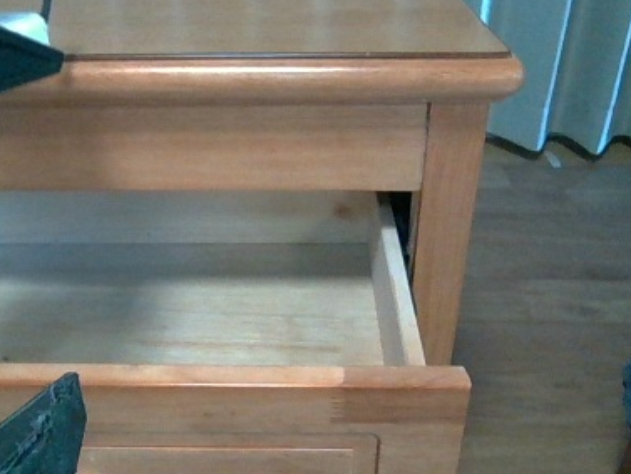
**Question:** Please report the left/right offset of the drawer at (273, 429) from the gripper. Measure in cm.
**Answer:** left 1.7 cm

**Question:** Gripper vs the drawer in the camera picture: move up or move down to point straight at it?
A) down
B) up
**Answer:** A

**Question:** What's the approach-axis offset to the drawer from the fingertips?
A) 14.7 cm
B) 110.0 cm
C) 56.3 cm
D) 28.8 cm
**Answer:** A

